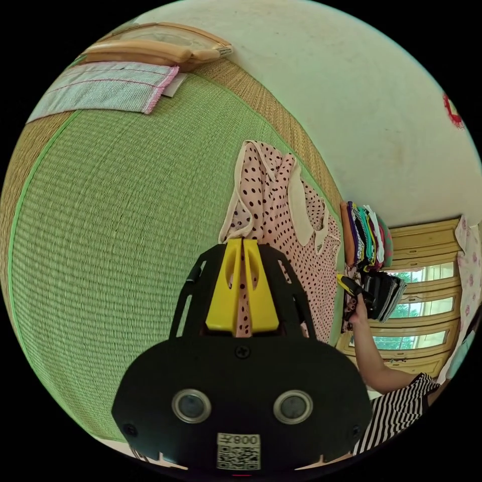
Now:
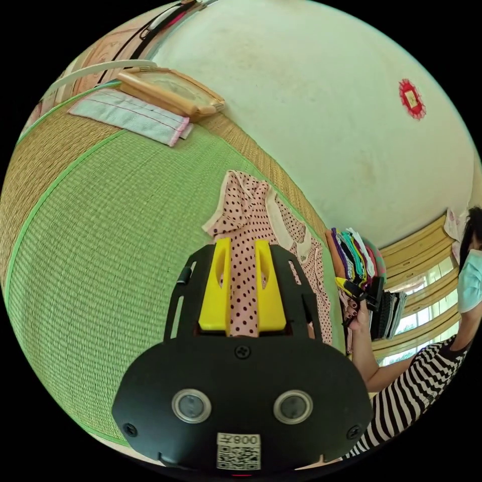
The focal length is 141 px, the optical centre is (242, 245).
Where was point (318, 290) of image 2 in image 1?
[328, 278]
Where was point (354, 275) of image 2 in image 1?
[363, 257]
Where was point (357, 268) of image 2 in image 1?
[367, 250]
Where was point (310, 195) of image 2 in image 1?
[330, 162]
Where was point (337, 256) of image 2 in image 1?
[349, 233]
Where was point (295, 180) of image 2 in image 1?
[316, 143]
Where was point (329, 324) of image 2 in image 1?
[332, 310]
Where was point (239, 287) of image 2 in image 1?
hidden
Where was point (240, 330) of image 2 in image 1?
hidden
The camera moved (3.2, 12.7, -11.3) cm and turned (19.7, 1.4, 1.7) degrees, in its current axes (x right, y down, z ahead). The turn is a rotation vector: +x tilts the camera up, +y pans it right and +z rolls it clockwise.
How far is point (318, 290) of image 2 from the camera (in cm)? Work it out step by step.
In image 1: (328, 278)
Lens distortion: too large to triangulate
Depth by eye ~ 66.9 cm
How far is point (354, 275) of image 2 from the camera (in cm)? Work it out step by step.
In image 1: (363, 257)
Lens distortion: too large to triangulate
Depth by eye ~ 100.6 cm
